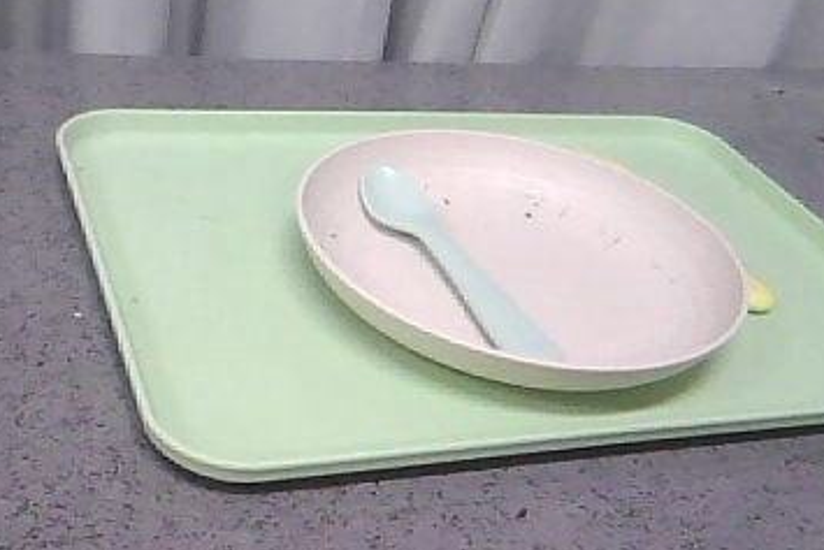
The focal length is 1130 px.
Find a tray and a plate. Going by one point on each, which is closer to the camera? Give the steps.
Tray: pixel (261, 384), depth: about 42.9 cm
Plate: pixel (627, 279), depth: about 52.5 cm
Compare the depths: 42.9 < 52.5
Closer: tray
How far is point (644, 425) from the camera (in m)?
0.42
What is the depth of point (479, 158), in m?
0.57
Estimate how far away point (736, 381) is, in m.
0.48
